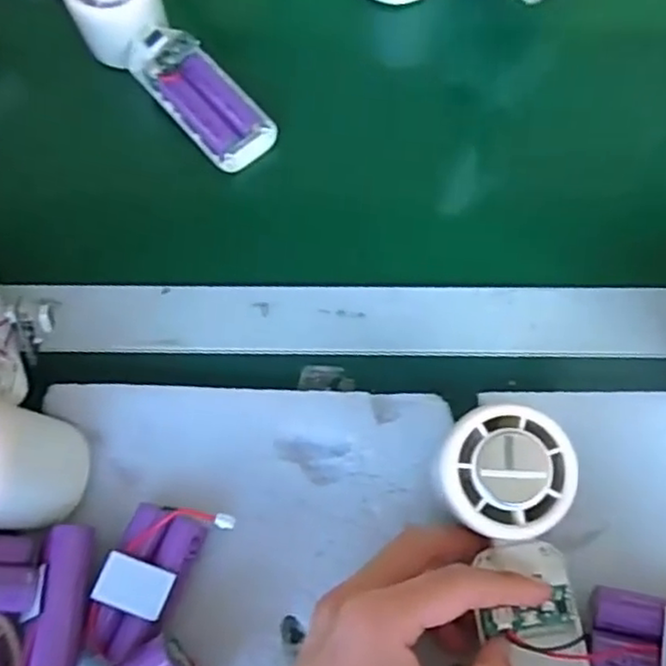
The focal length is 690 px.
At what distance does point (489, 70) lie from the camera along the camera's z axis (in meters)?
0.503

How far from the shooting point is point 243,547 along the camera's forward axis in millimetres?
327

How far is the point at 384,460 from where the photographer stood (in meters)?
0.342

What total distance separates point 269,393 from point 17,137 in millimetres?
340

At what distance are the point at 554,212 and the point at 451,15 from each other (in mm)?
507

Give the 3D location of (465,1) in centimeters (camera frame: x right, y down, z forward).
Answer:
(9.5, -23.6, 48.2)

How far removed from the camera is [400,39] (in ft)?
1.666

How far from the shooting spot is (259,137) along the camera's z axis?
0.428 meters

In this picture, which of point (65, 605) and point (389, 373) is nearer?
point (65, 605)

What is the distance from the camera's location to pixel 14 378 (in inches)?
13.78

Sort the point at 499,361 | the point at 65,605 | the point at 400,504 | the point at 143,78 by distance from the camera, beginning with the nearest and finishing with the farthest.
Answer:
the point at 65,605 < the point at 400,504 < the point at 499,361 < the point at 143,78

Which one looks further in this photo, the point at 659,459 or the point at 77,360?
the point at 77,360

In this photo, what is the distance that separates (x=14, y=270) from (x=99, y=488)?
30.8 cm

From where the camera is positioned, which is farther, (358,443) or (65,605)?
(358,443)

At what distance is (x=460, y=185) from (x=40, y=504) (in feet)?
1.361

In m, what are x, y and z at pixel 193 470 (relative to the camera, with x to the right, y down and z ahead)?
(-0.069, 0.068, 0.347)

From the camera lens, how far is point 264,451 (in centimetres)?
34.9

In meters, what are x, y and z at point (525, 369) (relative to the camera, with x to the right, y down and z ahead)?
(0.105, 0.020, 0.366)

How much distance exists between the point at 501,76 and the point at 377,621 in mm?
406

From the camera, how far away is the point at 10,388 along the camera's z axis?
0.347 meters

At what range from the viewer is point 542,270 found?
0.978 m

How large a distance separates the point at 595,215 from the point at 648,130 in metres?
0.129

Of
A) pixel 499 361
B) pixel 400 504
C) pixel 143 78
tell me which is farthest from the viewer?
pixel 143 78
